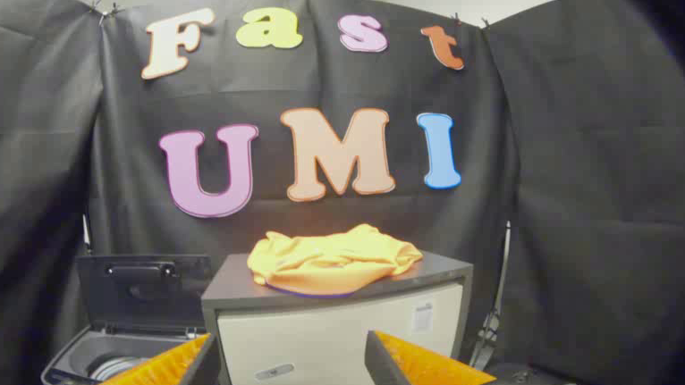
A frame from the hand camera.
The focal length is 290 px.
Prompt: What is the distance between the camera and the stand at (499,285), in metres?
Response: 1.034 m.

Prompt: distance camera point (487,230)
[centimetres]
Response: 96.3 cm.

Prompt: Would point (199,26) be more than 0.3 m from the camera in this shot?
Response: Yes.

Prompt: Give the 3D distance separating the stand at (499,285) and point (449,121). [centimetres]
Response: 76.1 cm.

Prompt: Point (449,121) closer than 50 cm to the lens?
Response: No.

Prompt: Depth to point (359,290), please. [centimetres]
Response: 31.5 cm.

